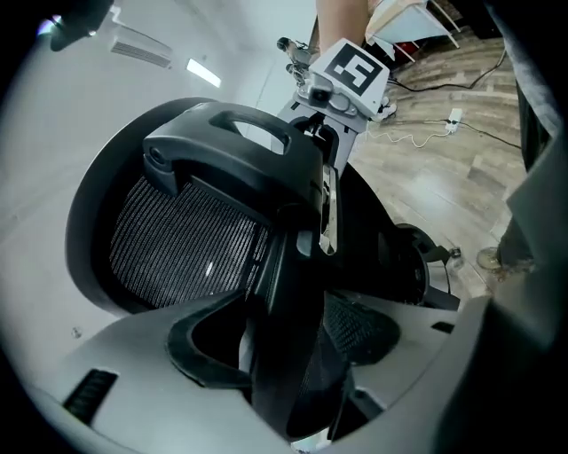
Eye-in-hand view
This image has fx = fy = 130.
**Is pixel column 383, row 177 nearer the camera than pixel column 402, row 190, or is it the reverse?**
Pixel column 402, row 190, it seems.

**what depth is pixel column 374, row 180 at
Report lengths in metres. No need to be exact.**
1.9 m or so.

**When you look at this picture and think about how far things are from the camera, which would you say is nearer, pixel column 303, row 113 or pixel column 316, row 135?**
That would be pixel column 303, row 113.

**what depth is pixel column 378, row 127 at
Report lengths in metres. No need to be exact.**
I'd say 2.0 m.

